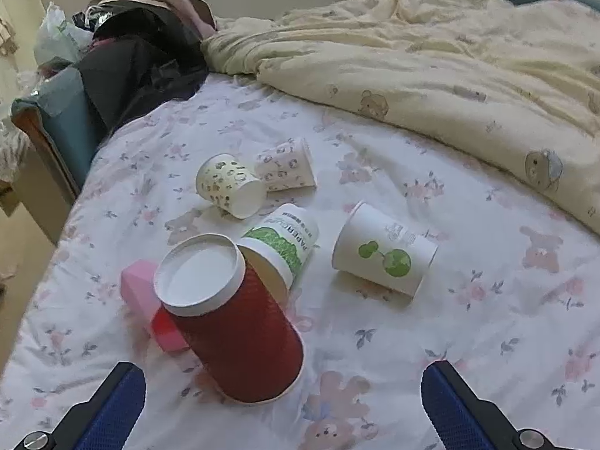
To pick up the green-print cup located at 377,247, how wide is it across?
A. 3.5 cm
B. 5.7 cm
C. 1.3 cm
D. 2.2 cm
B.
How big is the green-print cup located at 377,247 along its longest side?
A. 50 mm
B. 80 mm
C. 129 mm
B.
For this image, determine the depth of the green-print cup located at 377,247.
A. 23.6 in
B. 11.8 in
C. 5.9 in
B.
